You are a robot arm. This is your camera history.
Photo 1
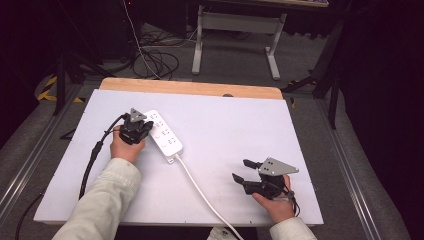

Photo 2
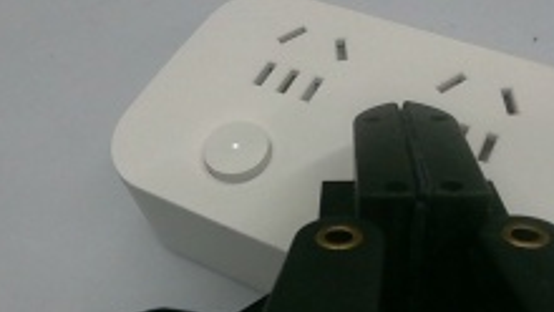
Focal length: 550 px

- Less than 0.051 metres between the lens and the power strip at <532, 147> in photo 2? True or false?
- False
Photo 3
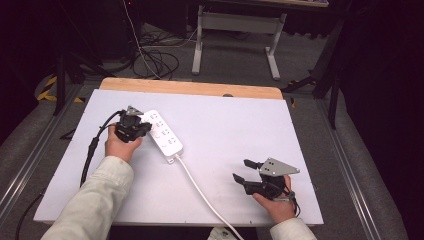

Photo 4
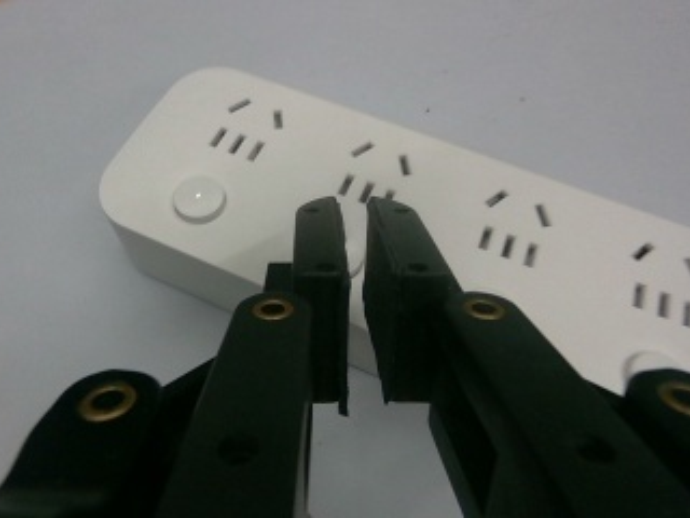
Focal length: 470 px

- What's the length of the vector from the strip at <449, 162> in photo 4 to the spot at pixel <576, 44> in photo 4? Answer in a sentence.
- Measured in 3D, the distance from the strip at <449, 162> in photo 4 to the spot at pixel <576, 44> in photo 4 is 0.129 metres.
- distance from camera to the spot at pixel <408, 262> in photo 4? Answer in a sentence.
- The depth of the spot at pixel <408, 262> in photo 4 is 0.083 metres.
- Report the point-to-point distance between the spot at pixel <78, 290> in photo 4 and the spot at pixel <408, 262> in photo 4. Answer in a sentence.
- The distance of the spot at pixel <78, 290> in photo 4 from the spot at pixel <408, 262> in photo 4 is about 0.120 metres.
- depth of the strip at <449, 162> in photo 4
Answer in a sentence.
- The range from the camera to the strip at <449, 162> in photo 4 is 0.145 metres.
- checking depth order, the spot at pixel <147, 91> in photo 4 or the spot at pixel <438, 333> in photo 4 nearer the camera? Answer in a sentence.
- For the spot at pixel <147, 91> in photo 4 versus the spot at pixel <438, 333> in photo 4, closer to the camera is the spot at pixel <438, 333> in photo 4.
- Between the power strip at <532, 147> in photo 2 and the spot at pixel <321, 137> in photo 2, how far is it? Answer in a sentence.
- Measured point to point, the spot at pixel <321, 137> in photo 2 and the power strip at <532, 147> in photo 2 are 0.046 metres apart.
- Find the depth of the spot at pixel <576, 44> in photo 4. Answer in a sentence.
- The spot at pixel <576, 44> in photo 4 is at a depth of 0.222 metres.
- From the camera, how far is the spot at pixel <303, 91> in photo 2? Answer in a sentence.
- The distance from the camera to the spot at pixel <303, 91> in photo 2 is 0.130 metres.
